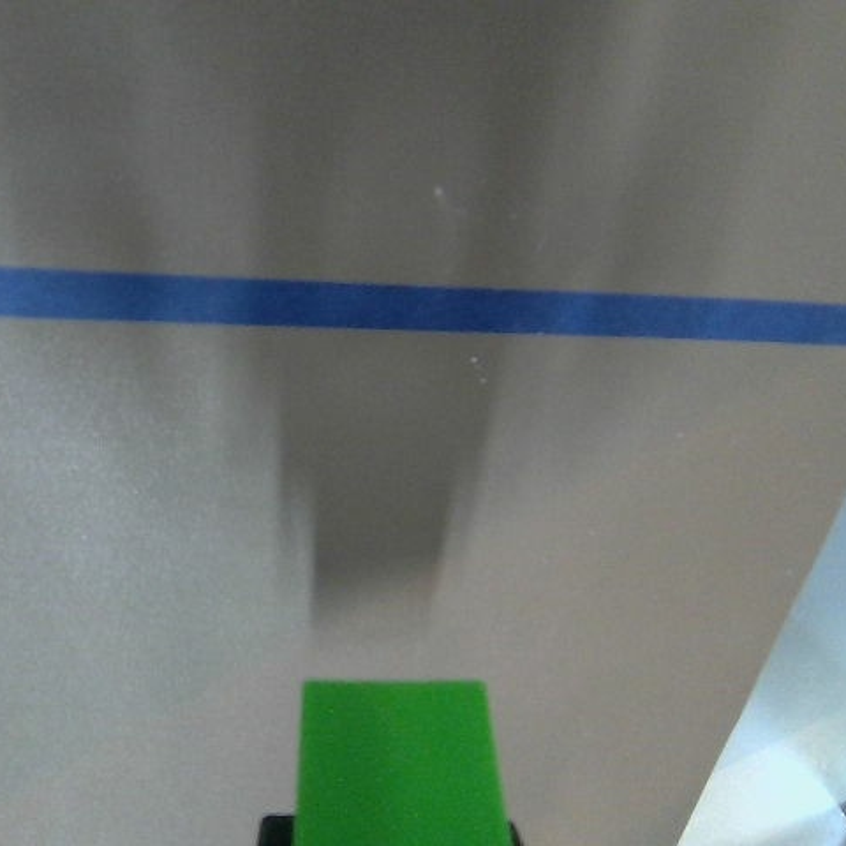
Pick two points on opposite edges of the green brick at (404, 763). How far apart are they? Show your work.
Physical span ≈ 3.1 cm
Edges: (298, 763), (497, 763)
Span in the image = 497 - 298 = 199 px
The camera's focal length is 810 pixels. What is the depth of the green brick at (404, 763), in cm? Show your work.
Depth = focal length · physical span / span in the image = 810 · 3.1 / 199 = 12.6 cm
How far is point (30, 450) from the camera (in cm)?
17.4
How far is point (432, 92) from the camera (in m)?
0.152
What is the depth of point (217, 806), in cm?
23.6
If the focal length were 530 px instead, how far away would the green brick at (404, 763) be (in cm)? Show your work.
Depth = focal length · physical span / span in the image = 530 · 3.1 / 199 = 8.3 cm
